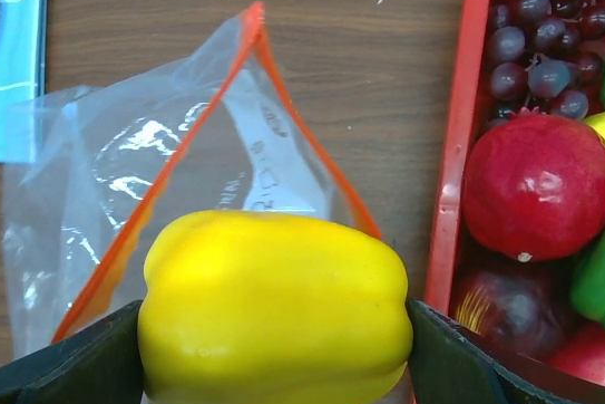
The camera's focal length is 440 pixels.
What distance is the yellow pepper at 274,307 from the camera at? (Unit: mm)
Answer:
115
